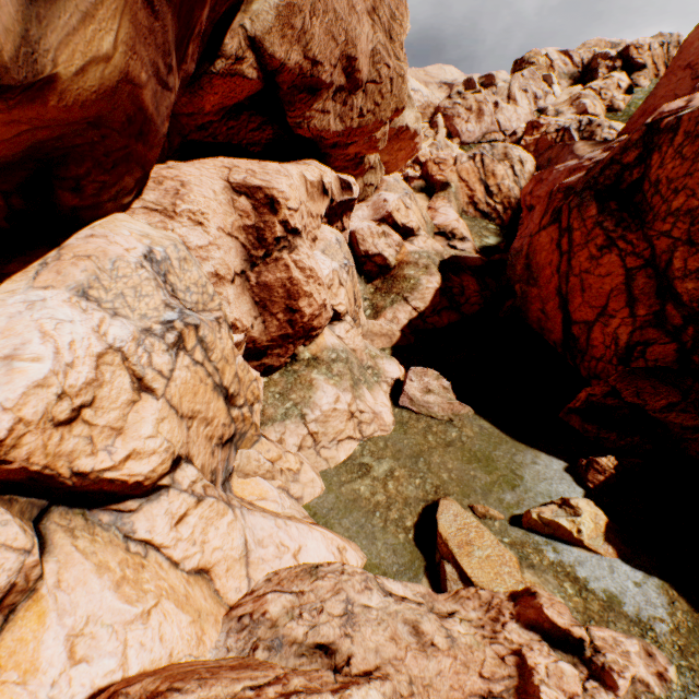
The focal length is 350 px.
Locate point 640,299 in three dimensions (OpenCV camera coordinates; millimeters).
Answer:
(12076, -2062, 14500)

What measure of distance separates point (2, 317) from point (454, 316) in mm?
22613

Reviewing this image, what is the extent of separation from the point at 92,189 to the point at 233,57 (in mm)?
9006

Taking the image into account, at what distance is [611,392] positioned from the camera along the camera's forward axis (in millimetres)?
13992

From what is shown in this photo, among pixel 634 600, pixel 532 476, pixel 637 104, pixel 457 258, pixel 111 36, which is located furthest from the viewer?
pixel 637 104

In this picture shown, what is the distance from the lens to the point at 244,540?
8359 mm

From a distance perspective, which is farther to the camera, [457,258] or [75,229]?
[457,258]

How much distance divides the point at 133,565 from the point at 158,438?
7.81ft

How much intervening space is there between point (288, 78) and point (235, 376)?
505 inches

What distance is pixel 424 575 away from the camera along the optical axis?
34.2ft

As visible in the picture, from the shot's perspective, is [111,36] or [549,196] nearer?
[111,36]

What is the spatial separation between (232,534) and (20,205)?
8447 millimetres

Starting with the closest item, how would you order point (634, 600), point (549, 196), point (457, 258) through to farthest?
point (634, 600), point (549, 196), point (457, 258)

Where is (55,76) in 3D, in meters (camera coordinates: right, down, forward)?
(-4.28, -3.96, 5.08)

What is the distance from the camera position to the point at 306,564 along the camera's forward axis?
842 centimetres

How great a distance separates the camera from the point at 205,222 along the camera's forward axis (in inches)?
413

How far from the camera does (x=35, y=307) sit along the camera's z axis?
6.40 metres

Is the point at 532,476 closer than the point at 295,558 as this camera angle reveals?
No

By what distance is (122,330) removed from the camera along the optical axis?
691 cm

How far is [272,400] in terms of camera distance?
1457 cm

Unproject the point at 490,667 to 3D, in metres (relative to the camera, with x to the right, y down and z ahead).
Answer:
(2.97, 6.68, 7.33)

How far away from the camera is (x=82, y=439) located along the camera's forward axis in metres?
6.04

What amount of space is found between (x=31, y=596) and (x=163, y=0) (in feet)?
35.7
